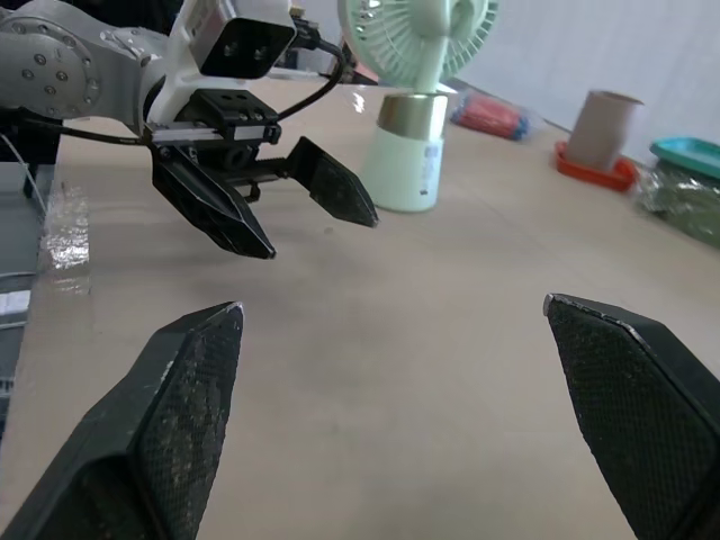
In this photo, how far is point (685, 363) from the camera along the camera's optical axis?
65mm

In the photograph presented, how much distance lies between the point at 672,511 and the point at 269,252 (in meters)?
0.172

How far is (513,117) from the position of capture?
2.131 feet

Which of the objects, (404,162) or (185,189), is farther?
(404,162)

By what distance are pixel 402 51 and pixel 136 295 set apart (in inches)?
10.35

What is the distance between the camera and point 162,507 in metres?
0.061

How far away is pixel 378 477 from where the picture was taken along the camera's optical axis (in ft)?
0.598

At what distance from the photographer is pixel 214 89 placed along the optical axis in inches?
9.22

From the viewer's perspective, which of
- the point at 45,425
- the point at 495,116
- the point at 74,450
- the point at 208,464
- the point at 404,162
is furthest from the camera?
the point at 495,116

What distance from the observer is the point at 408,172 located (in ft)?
1.206

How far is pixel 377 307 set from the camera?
270mm

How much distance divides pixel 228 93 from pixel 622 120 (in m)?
0.487

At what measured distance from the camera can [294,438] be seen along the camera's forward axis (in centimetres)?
19.0

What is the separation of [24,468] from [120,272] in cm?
12.4

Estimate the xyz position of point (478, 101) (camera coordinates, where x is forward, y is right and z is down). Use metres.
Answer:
(0.678, 0.189, -0.269)

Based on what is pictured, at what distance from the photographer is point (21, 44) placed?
0.738ft

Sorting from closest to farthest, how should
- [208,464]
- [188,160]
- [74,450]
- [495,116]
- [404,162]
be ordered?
[74,450] < [208,464] < [188,160] < [404,162] < [495,116]

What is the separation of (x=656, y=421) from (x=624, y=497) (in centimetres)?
1.7

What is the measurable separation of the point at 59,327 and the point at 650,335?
0.818 ft

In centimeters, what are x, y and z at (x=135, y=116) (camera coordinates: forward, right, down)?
(25.4, -13.1, -9.2)

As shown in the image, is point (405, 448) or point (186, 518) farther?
point (405, 448)

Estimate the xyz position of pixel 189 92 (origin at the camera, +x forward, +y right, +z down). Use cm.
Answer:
(22.6, -8.8, -9.4)

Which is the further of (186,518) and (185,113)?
(185,113)
